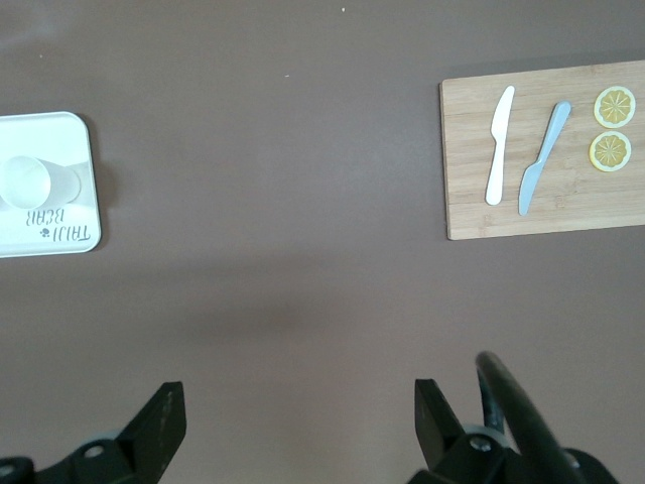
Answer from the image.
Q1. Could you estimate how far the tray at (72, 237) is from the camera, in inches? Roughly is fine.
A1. Its depth is about 25 in.

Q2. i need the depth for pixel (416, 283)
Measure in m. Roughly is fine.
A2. 0.62 m from the camera.

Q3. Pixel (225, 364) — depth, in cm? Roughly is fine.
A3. It's roughly 64 cm from the lens.

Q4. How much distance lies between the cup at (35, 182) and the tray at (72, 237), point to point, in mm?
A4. The distance is about 98 mm.

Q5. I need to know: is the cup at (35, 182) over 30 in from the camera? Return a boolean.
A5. false

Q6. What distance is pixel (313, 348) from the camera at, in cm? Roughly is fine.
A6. It's about 64 cm away.

